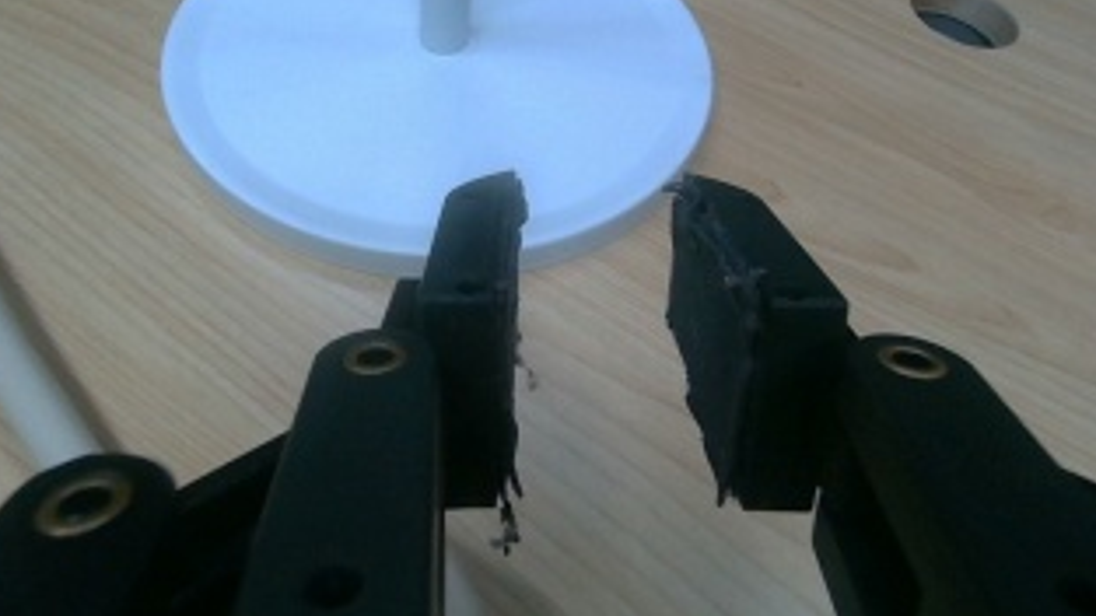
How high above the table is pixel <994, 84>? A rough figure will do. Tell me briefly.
Its height is 0.00 meters.
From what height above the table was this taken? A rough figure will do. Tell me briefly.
It's 0.20 meters up.
